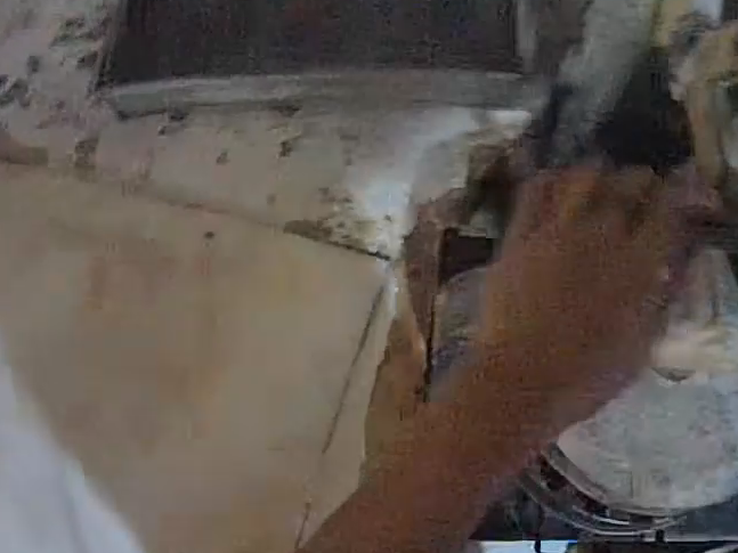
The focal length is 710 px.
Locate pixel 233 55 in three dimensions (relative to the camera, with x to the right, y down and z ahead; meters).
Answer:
(-0.147, -0.234, 0.702)

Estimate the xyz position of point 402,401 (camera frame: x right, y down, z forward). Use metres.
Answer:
(0.028, 0.107, 0.593)

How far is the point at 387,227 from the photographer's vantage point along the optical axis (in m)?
0.642

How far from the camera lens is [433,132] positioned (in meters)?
0.668

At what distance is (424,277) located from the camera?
0.617 meters

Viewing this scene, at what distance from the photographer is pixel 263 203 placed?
0.659 metres

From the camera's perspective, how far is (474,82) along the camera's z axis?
66.8 centimetres

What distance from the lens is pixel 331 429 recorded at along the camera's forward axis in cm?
58.6

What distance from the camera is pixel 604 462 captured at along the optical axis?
1.864 ft

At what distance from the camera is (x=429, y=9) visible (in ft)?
2.245

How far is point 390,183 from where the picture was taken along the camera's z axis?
0.655 meters
